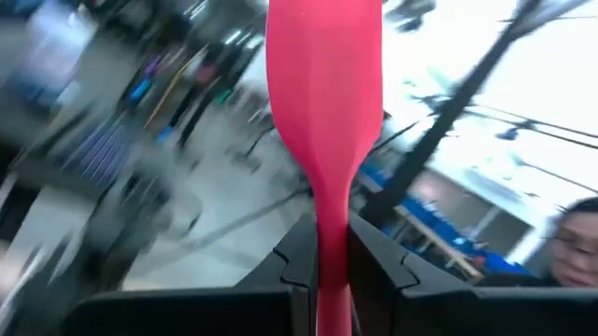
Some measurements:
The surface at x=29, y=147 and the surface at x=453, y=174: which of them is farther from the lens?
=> surface at x=453, y=174
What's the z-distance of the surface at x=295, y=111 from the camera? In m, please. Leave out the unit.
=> 0.09
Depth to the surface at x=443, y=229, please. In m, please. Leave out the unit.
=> 3.56
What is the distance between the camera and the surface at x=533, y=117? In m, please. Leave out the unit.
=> 3.09
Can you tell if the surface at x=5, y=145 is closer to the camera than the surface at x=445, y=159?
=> Yes
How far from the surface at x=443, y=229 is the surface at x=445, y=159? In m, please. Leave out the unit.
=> 0.84
